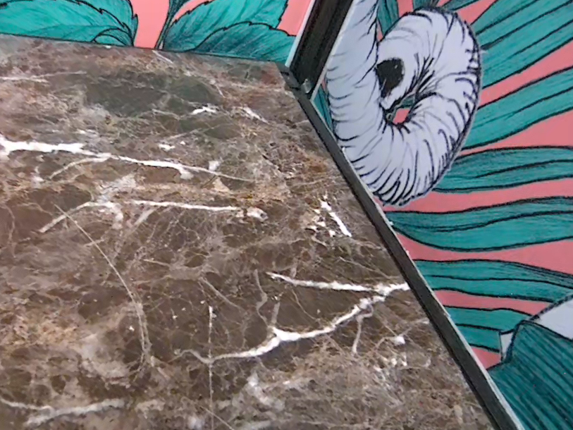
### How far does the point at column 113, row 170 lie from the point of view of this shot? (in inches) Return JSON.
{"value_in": 13.7}

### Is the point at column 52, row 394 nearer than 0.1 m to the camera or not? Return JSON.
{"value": false}

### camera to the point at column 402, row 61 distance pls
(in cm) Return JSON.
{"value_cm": 50.4}

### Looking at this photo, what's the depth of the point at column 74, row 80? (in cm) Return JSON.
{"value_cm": 40.2}

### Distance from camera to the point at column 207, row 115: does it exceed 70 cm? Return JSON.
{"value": false}

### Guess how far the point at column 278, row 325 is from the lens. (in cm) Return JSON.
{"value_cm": 31.2}

